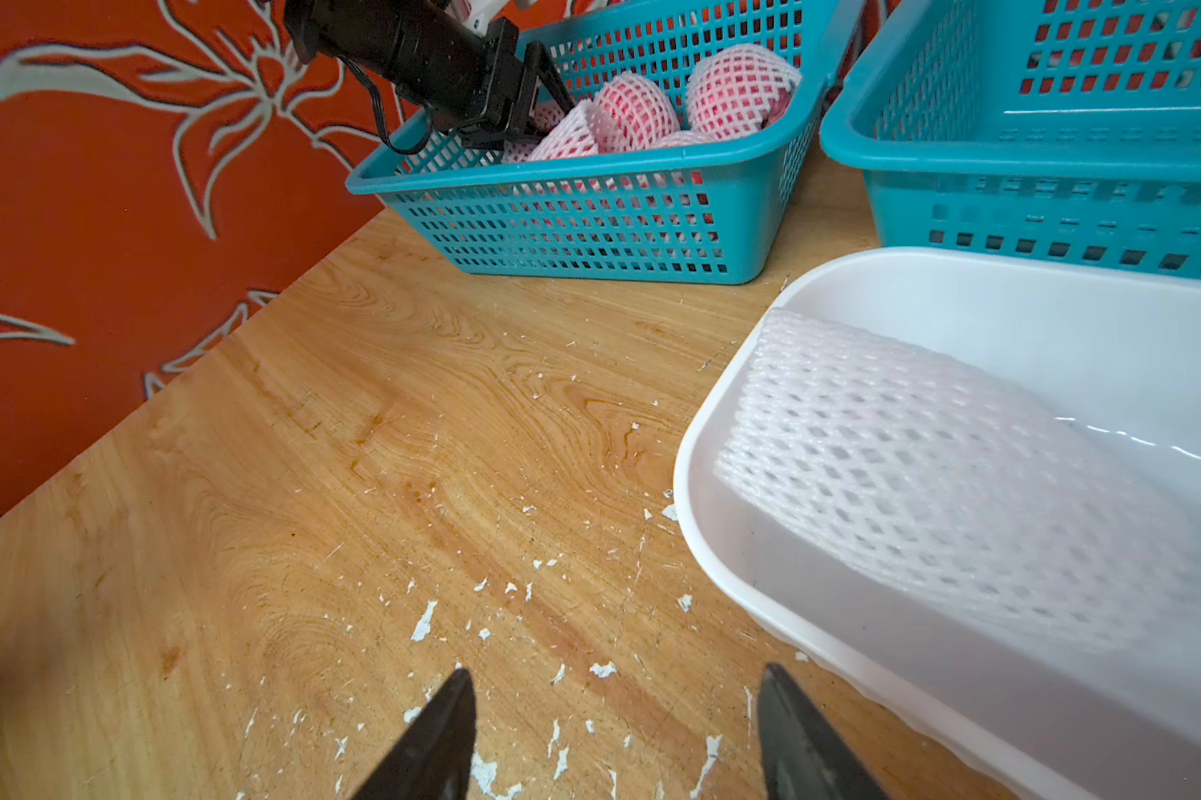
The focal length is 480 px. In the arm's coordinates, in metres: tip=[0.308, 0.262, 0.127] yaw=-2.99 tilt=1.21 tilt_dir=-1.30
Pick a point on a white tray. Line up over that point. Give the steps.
White tray: pixel (1160, 743)
Spot straight below the gripper: (710, 777)
Error right in the picture ~ 0.137 m
Error up in the picture ~ 0.004 m
Picture right, in the arm's axes = (cos(yaw), sin(yaw)) = (cos(-2.99), sin(-2.99)) = (-0.989, -0.151)
Picture up, in the arm's axes = (-sin(yaw), cos(yaw)) = (0.151, -0.989)
Move = error right * picture right + error up * picture up = 0.137 * (-0.989, -0.151) + 0.004 * (0.151, -0.989) = (-0.135, -0.025) m
Goal = tip + move = (0.308, 0.262) + (-0.135, -0.025) = (0.173, 0.237) m
Distance to move = sqrt((-0.135)**2 + (-0.025)**2) = 0.137 m
Already lined up (within 0.02 m)? 0.137 >= 0.02, so no
